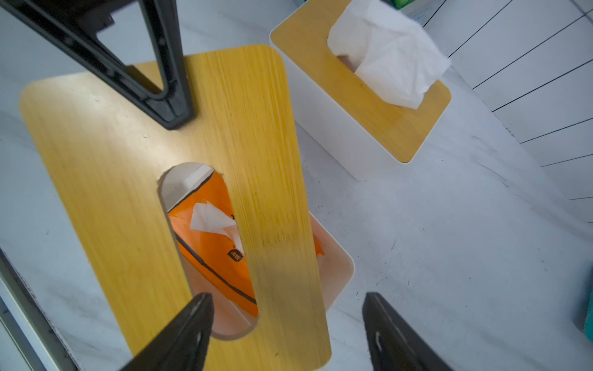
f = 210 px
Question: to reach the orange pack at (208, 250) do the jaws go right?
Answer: No

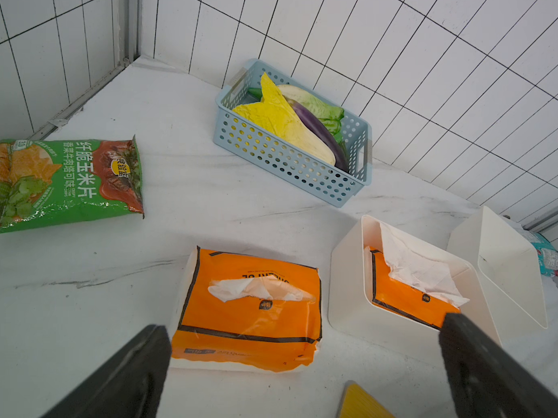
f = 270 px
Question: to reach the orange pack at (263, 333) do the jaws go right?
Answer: No

